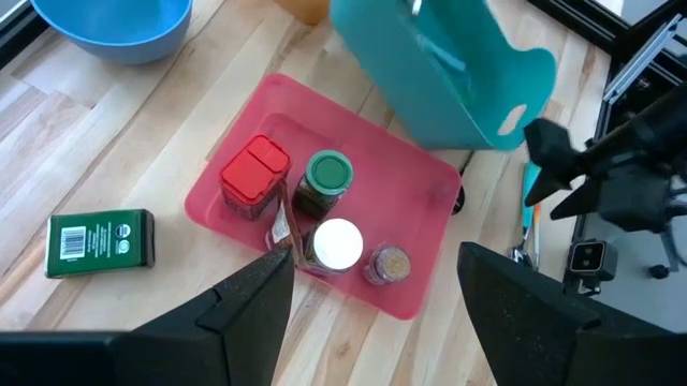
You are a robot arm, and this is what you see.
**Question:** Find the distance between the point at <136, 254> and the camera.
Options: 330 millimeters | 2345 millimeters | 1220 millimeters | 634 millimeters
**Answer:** 330 millimeters

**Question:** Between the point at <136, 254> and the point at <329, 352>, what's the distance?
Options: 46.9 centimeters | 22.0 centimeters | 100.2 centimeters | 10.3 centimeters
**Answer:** 22.0 centimeters

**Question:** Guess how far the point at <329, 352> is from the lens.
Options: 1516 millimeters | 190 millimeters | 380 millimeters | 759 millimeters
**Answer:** 380 millimeters

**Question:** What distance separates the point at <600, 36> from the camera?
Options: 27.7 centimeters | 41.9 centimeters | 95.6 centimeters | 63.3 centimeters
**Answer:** 63.3 centimeters

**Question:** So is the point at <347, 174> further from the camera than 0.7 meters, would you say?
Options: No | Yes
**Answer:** No

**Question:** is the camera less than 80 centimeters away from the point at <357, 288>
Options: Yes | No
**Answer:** Yes

